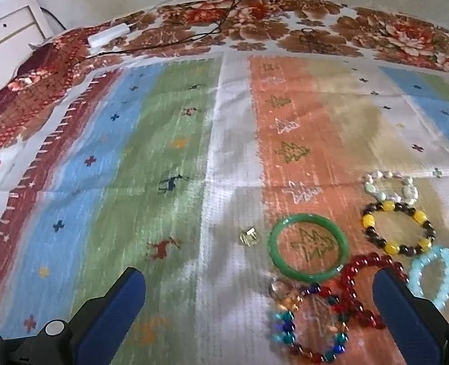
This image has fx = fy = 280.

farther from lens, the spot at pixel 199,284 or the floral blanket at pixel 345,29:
The floral blanket at pixel 345,29
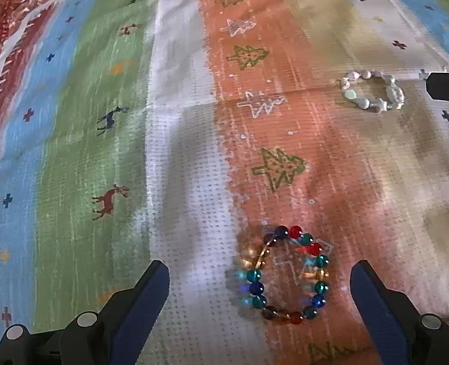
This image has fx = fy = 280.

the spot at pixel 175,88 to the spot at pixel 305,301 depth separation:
9 centimetres
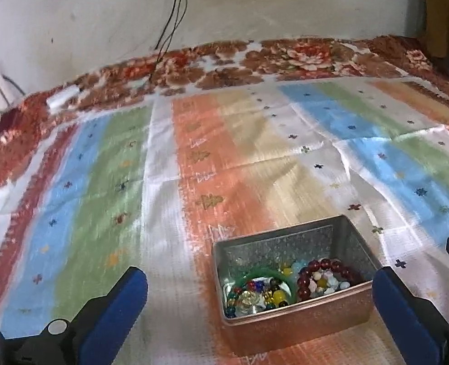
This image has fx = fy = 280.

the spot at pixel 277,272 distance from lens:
28 centimetres
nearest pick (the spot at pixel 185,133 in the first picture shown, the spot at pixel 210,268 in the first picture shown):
The spot at pixel 210,268 in the first picture shown
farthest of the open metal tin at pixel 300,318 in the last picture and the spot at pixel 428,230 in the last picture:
The spot at pixel 428,230 in the last picture
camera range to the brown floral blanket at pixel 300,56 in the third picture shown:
100 centimetres
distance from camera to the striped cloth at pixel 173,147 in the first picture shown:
36 centimetres
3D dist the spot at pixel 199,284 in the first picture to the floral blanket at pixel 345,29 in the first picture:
84 centimetres
